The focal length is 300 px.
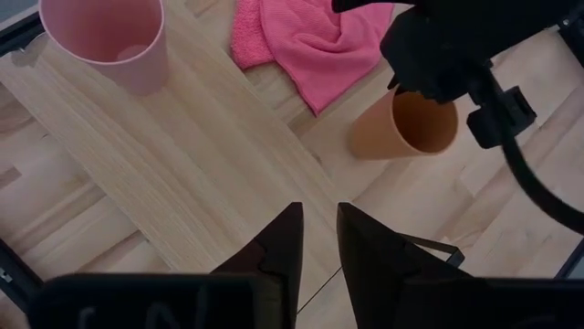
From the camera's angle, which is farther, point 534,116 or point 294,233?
point 534,116

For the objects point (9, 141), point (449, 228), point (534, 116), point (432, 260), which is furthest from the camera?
point (449, 228)

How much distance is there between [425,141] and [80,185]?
40.0 cm

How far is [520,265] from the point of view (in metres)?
0.478

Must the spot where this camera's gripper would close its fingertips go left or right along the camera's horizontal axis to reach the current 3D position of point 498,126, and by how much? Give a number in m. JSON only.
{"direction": "right", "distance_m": 0.137}

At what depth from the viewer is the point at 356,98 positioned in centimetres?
43.0

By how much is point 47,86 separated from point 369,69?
388 mm

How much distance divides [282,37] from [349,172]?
20.4 centimetres

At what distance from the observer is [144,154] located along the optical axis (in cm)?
31.3

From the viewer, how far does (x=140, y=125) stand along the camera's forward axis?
31.4cm

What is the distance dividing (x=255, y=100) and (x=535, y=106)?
0.501 m

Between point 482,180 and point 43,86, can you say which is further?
point 482,180

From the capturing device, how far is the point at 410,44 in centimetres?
18.8

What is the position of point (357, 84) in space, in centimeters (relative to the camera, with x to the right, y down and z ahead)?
(9.3, -12.1, 43.2)

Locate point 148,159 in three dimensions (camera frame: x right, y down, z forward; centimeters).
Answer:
(-15.5, -0.8, 31.3)

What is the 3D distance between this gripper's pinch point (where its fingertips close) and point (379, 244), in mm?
39

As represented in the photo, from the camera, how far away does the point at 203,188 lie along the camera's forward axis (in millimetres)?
324

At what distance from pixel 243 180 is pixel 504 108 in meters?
0.251

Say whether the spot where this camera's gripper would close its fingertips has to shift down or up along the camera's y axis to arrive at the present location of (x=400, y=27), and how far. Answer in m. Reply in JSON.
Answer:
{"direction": "up", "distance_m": 0.108}

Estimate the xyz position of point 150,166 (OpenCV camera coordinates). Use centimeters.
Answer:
(-15.3, -0.1, 31.3)

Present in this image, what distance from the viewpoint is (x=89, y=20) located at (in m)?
0.247

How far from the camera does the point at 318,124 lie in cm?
41.2

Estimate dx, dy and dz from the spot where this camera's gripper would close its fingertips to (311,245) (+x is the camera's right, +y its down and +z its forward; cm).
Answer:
(1.1, 7.3, 23.9)

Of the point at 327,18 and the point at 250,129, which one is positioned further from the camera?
the point at 327,18

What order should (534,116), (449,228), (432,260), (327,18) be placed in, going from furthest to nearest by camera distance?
(449,228)
(327,18)
(534,116)
(432,260)

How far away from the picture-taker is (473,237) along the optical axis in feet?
1.508

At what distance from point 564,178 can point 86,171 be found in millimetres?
723
